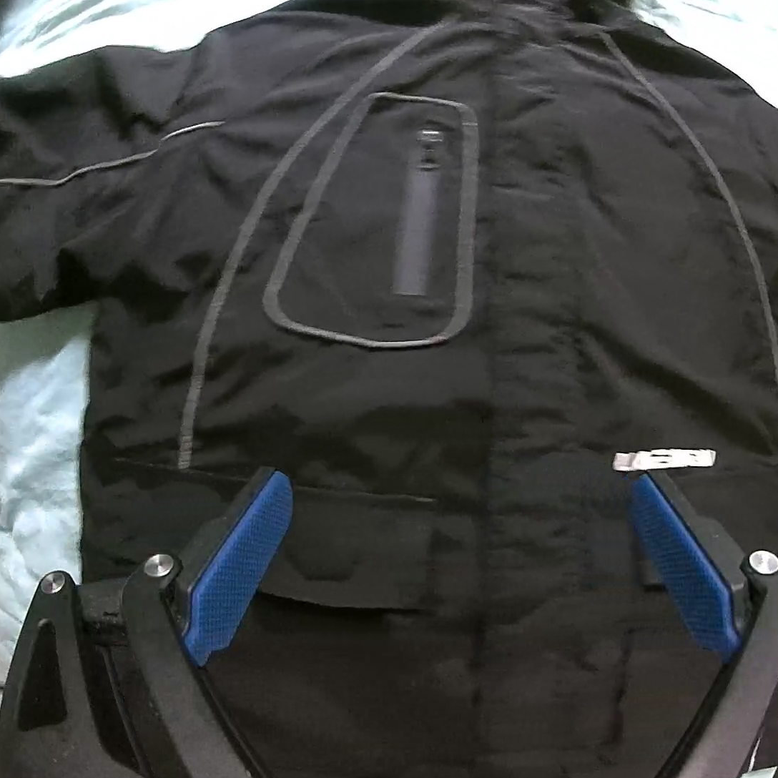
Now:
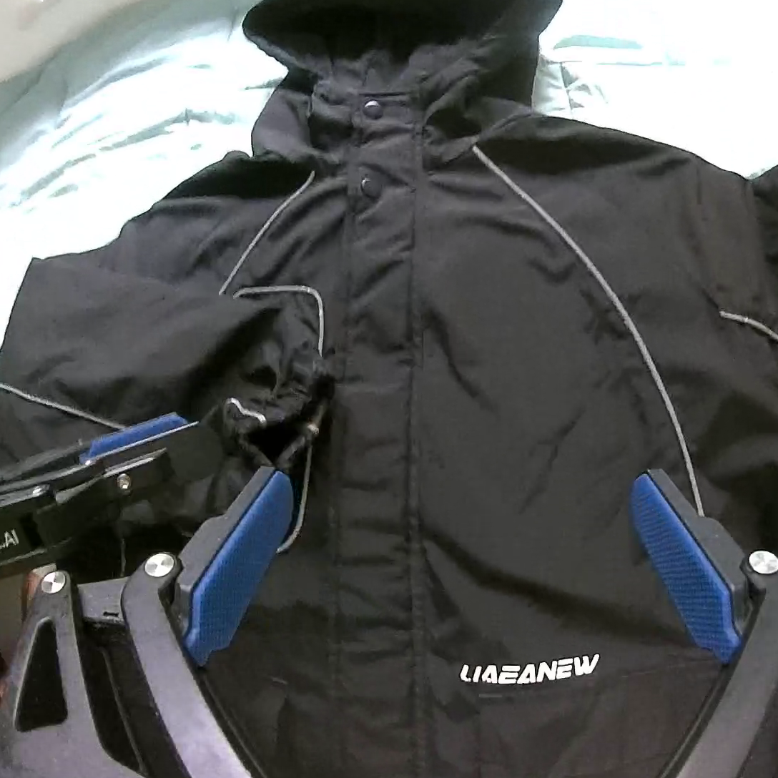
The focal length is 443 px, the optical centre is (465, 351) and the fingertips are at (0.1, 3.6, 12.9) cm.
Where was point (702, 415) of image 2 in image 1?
[772, 265]
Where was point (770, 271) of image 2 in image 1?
out of view
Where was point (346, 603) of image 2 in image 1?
[510, 393]
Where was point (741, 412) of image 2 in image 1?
out of view
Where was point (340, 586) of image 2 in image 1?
[503, 376]
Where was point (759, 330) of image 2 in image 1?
out of view
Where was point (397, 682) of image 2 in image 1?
[558, 479]
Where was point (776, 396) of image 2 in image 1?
out of view
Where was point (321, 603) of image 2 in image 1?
[482, 397]
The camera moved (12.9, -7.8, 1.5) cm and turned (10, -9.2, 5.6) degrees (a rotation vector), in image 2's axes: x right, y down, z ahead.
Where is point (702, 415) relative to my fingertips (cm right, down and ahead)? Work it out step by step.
Match in image 1: (772, 265)
Lens distortion: too large to triangulate
Depth ≈ 21.9 cm
Right of the camera ≈ 13.2 cm
Down from the camera ≈ 3.6 cm
From the fingertips = (right, down, depth) − fingertips = (13.2, 3.6, 21.9) − (0.1, 3.6, 12.9) = (13.1, 0.0, 9.0) cm
Would closing now pinch that exact spot? no
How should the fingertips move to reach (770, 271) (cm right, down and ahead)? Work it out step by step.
Match in image 1: out of view, so can't triangulate
Depth ≈ 23.8 cm
Right of the camera ≈ 20.2 cm
Down from the camera ≈ -5.3 cm
From the fingertips = (right, down, depth) − fingertips = (20.2, -5.3, 23.8) − (0.1, 3.6, 12.9) = (20.1, -8.9, 10.9) cm
Would closing now pinch that exact spot? no
